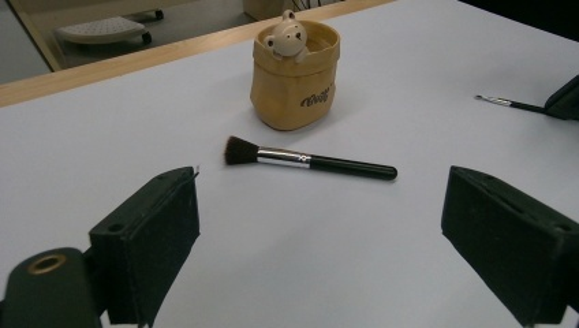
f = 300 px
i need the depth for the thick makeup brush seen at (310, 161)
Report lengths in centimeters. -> 25.3 cm.
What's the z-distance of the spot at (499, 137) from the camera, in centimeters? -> 29.3 cm.
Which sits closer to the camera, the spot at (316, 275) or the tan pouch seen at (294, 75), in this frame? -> The spot at (316, 275).
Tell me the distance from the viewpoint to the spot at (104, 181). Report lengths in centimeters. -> 24.6 cm.
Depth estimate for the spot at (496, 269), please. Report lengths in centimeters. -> 7.5 cm.
